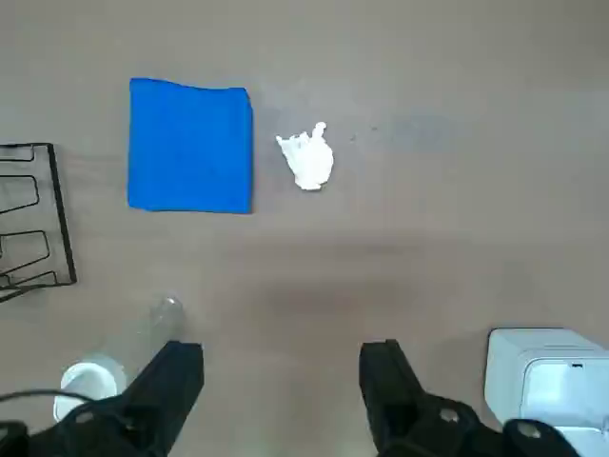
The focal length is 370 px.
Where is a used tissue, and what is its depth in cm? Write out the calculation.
Location: (306, 157)
Endpoints: (301, 133), (319, 189)
Size in the image = sqrt((319 - 301)**2 + (189 - 133)**2) = 59 px
Actual size ~ 8.8 cm
Distance from the camera = focal length * actual size / size in the image = 370 * 8.8 / 59 = 55.2 cm
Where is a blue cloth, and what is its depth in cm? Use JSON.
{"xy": [191, 145], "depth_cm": 53.8}
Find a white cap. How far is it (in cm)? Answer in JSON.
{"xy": [96, 376], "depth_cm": 39.7}
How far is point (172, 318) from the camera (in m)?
0.595
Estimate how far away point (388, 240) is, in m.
0.594
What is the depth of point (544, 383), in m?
0.617
